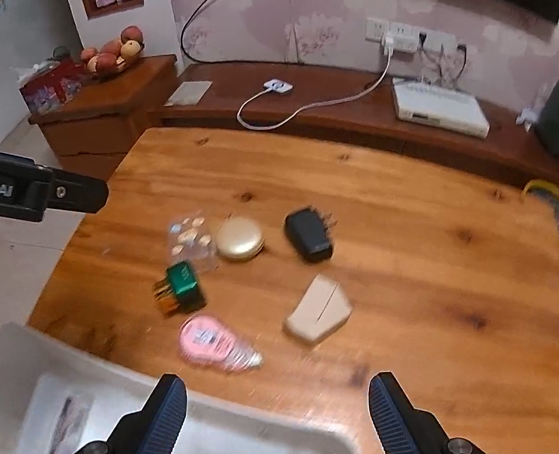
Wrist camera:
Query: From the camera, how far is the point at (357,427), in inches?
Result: 9.5 in
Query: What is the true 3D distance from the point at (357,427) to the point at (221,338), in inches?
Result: 5.4 in
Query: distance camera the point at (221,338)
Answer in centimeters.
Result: 27.7 cm
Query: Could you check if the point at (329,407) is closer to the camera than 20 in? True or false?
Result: true
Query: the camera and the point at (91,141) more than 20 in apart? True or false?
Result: true
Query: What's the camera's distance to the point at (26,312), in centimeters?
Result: 99.2 cm
